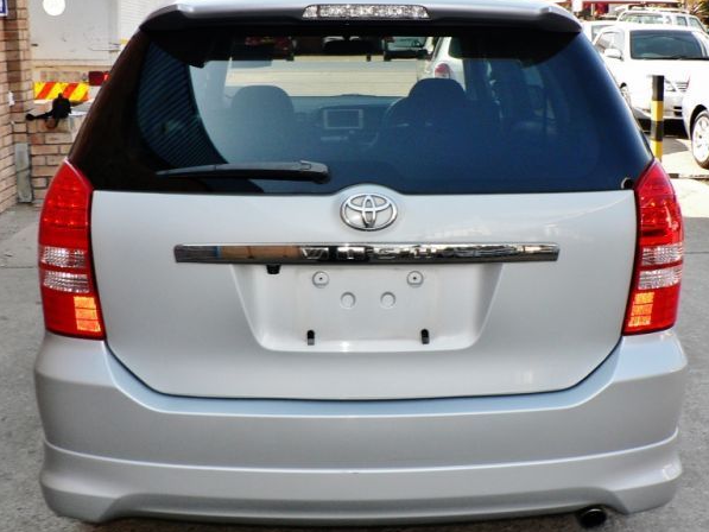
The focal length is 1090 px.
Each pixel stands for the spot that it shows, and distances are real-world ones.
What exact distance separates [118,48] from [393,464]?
901 cm

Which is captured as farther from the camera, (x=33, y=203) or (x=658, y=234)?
(x=33, y=203)

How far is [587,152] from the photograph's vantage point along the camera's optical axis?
277 cm

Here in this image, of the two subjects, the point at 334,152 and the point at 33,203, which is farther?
the point at 33,203

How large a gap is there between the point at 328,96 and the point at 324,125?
51 centimetres

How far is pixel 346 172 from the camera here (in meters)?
2.67

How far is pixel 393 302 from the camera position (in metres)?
2.68

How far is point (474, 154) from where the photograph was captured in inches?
108

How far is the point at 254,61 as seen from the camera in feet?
9.96

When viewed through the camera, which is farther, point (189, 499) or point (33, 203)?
point (33, 203)

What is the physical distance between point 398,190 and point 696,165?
1058 cm

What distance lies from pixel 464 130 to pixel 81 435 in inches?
48.8

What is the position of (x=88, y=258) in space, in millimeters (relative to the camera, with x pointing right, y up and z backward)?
(-664, 20, -2743)

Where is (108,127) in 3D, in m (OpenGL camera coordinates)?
(-0.63, 0.36, -2.81)

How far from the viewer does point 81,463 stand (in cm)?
280

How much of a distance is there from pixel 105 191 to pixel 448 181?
86cm

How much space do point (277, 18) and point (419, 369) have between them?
0.98 metres

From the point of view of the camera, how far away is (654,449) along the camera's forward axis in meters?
2.83

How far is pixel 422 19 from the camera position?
2826 millimetres

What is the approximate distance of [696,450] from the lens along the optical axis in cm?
424

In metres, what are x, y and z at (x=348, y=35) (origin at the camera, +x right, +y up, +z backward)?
(-0.02, 0.62, -2.90)
